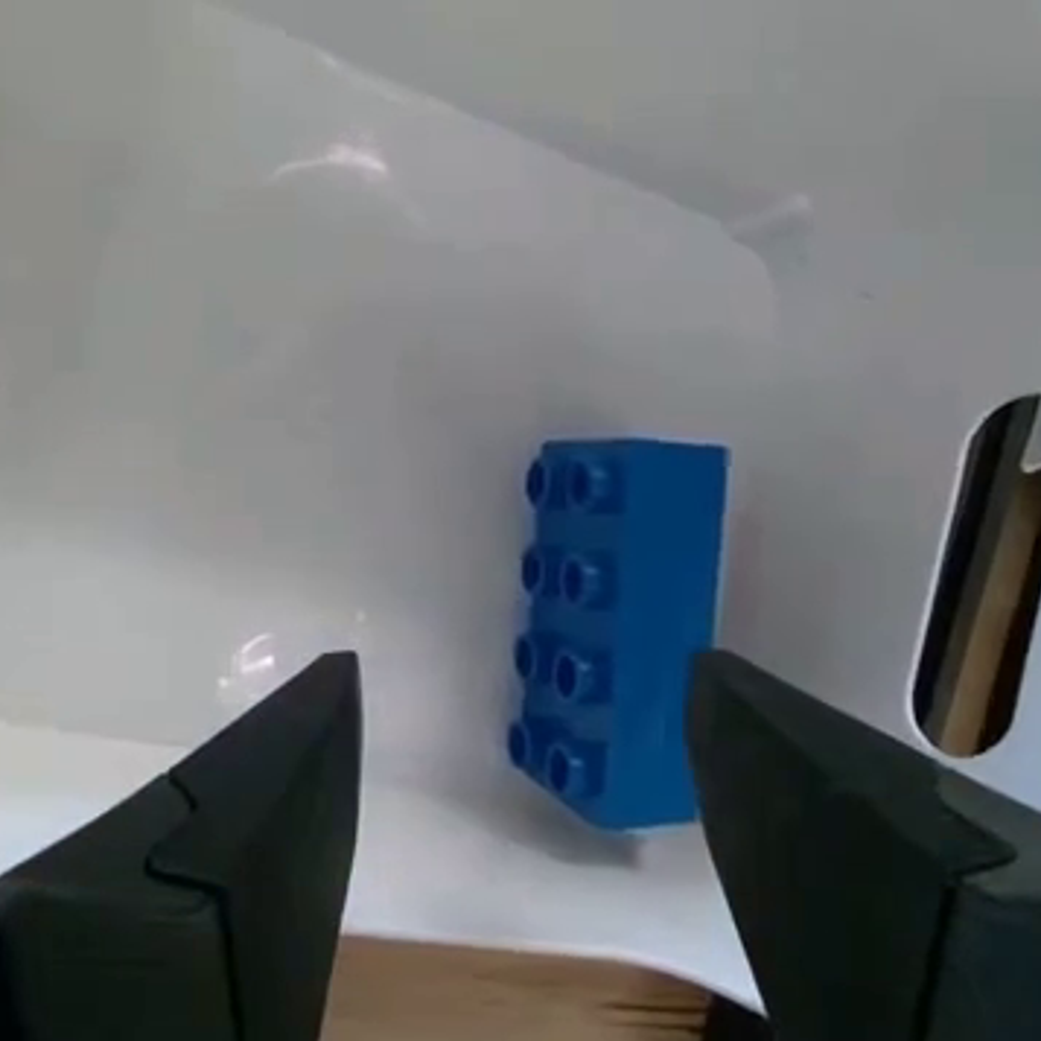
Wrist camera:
(1) If x were measured leftward from the right edge, which of the white tray at (77, 409) and the image centre would have the higher x, the object or the centre?
Solution: the object
(2) Tapping the white tray at (77, 409) on its left edge sends it which way, away from the centre or toward the centre of the image?
Solution: toward the centre
